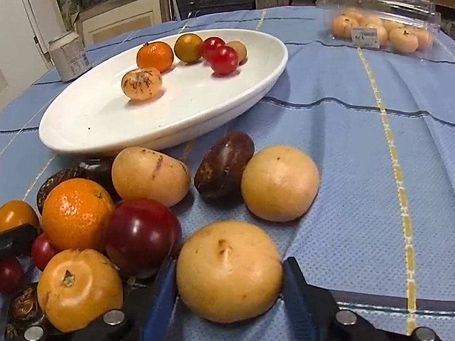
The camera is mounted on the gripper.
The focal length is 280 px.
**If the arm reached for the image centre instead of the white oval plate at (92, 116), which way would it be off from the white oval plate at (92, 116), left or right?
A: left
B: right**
B: right

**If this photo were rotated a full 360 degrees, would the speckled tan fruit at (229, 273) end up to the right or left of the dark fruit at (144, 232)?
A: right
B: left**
A: right

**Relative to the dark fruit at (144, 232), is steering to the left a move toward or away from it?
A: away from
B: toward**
B: toward

